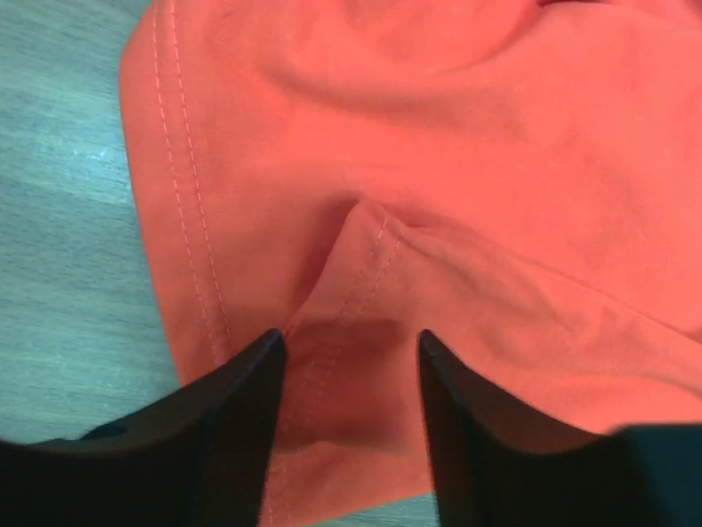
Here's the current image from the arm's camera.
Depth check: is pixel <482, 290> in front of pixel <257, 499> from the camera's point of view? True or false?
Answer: false
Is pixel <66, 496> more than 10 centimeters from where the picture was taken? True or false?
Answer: false
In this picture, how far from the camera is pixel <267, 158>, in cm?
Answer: 15.1
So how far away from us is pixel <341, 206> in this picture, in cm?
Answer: 15.7
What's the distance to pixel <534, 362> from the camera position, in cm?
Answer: 16.0
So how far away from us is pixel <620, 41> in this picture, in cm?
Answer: 16.7
